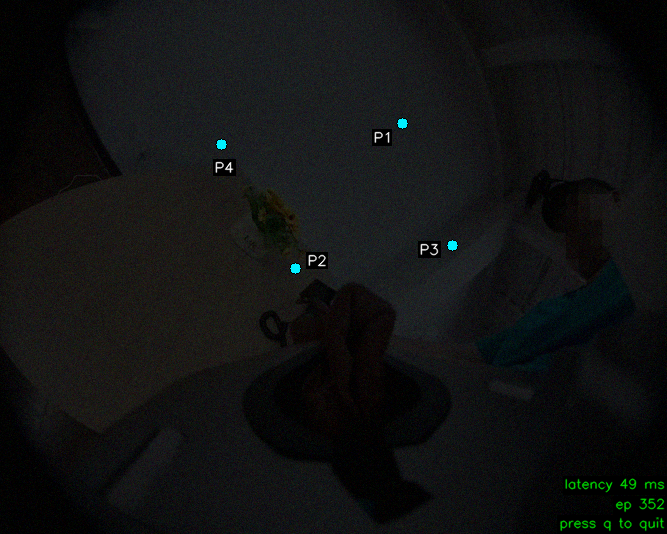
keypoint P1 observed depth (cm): 71.5
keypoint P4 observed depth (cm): 60.0
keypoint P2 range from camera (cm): 63.1
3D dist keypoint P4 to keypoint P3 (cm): 175.0
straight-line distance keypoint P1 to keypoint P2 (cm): 103.9
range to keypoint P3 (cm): 114.8
